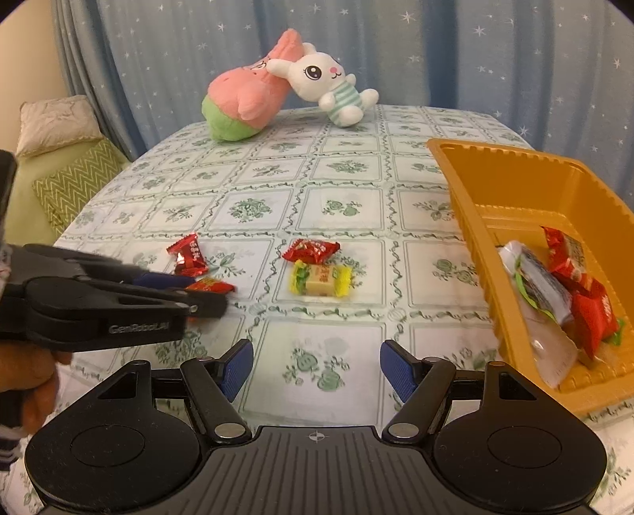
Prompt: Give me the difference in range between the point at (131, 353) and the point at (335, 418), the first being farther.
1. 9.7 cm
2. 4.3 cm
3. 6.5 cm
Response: 2.

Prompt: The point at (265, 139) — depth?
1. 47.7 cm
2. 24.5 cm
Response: 1.

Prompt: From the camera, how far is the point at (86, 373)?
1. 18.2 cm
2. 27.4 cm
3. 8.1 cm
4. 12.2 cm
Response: 1.

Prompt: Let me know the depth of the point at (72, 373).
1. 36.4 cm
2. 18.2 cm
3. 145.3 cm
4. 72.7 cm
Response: 2.

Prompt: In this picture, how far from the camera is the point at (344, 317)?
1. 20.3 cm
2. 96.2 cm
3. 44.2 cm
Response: 1.

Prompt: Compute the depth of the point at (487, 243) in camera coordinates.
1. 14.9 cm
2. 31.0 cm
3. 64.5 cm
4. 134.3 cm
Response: 1.

